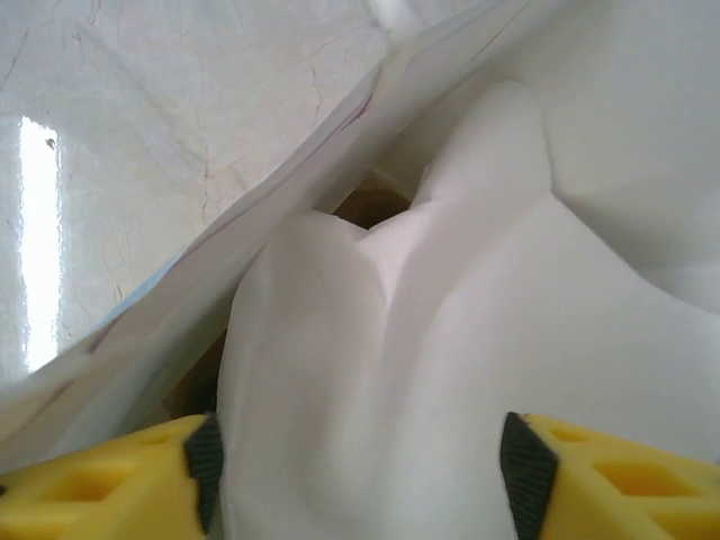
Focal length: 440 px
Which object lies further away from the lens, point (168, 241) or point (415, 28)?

point (415, 28)

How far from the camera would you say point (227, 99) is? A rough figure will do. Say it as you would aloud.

thirty-two centimetres

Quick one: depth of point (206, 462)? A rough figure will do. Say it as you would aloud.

nine centimetres

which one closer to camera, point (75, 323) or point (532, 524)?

point (532, 524)

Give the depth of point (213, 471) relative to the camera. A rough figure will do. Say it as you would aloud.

nine centimetres

